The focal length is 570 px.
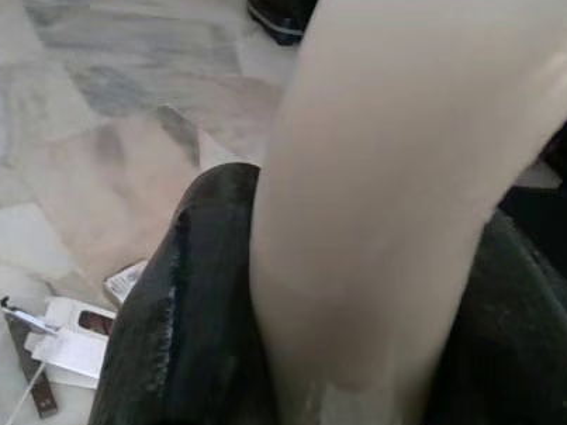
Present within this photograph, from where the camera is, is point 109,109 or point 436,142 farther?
point 109,109

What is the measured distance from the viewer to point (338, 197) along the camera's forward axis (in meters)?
0.09

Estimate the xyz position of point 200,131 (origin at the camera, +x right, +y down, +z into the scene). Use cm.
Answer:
(-19.6, -19.1, 132.1)

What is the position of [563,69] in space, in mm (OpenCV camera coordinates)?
(38, -20, 80)

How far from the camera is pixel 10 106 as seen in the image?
3.946ft

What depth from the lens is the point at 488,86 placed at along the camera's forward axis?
81 millimetres

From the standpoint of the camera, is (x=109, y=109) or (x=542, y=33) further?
(x=109, y=109)

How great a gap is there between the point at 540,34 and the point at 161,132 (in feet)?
4.10

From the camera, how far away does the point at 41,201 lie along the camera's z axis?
1040mm

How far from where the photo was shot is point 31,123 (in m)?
1.19

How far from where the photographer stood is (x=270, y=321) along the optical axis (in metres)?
0.08

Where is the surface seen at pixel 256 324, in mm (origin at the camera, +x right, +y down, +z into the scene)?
(-4, 15, 76)

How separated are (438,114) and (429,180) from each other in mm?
11

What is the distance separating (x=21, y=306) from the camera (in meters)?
0.87

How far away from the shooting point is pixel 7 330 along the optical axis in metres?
0.85

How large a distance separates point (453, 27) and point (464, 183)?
25mm

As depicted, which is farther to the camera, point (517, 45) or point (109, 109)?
point (109, 109)

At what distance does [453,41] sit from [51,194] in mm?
1084

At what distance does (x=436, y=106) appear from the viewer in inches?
3.31

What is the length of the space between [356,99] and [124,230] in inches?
39.75
